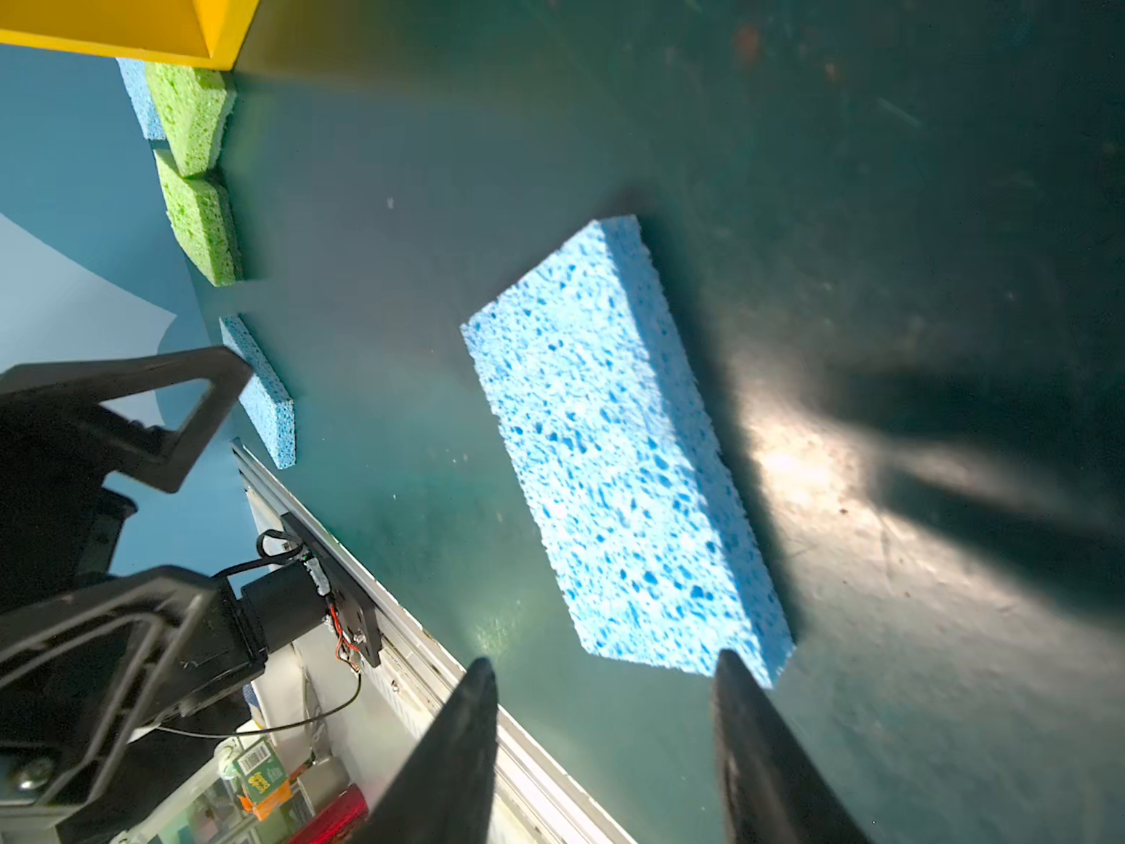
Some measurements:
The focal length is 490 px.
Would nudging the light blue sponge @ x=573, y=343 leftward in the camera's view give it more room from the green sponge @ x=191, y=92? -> no
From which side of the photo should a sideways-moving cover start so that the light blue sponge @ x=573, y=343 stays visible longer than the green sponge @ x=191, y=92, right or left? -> left
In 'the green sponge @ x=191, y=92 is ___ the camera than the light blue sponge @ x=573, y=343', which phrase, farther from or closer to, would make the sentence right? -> farther from
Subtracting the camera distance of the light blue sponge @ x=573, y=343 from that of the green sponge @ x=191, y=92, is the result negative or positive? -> positive
